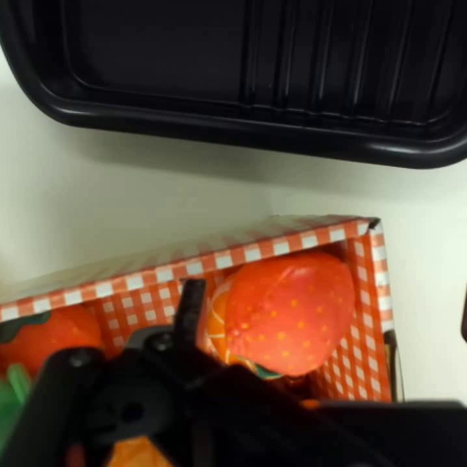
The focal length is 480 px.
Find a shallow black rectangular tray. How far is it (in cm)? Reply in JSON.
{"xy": [376, 82], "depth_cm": 23.0}
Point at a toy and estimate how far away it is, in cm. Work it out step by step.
Location: (289, 307)
Endpoints: (225, 313), (353, 313)
Span in the image = 353 - 225 = 128 px
Physical span ≈ 4.9 cm
Distance = focal length × physical span / span in the image = 480 × 4.9 / 128 = 18.4 cm
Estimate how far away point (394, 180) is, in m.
0.245
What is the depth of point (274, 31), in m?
0.232
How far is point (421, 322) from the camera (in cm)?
26.9
